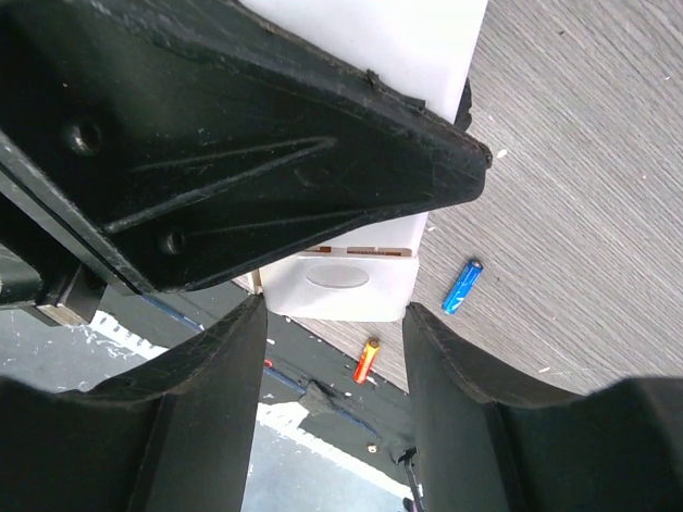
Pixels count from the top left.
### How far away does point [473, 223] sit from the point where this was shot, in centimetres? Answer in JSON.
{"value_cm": 26.6}

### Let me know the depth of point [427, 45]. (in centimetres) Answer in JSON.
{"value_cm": 7.6}

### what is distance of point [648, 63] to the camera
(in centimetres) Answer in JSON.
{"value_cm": 20.6}

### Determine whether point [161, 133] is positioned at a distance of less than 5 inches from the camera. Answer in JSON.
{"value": true}

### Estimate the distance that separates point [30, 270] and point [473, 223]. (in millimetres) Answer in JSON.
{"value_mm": 234}

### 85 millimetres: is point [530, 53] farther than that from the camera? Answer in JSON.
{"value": true}

